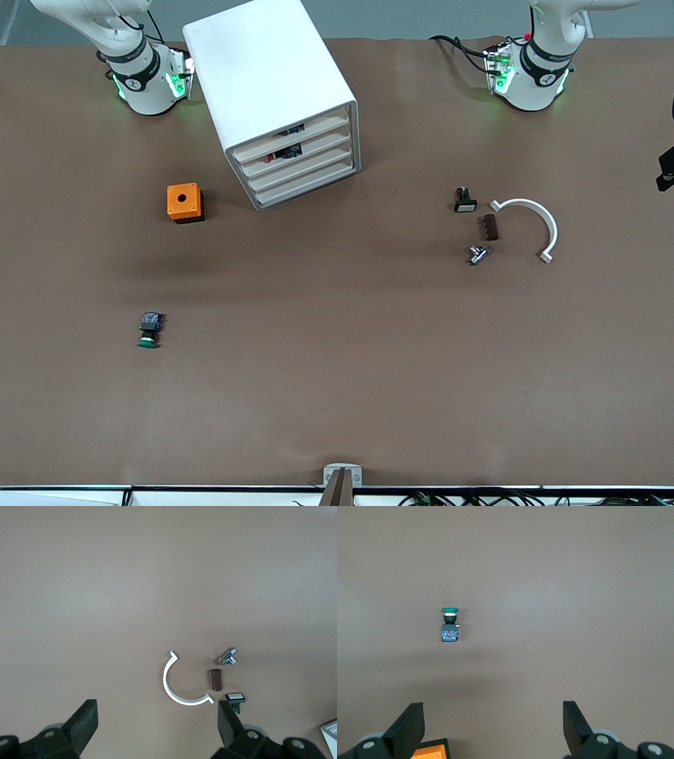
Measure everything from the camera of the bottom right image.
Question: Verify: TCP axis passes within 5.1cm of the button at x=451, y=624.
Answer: no

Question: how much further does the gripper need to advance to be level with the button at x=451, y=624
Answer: 38.7cm or so.

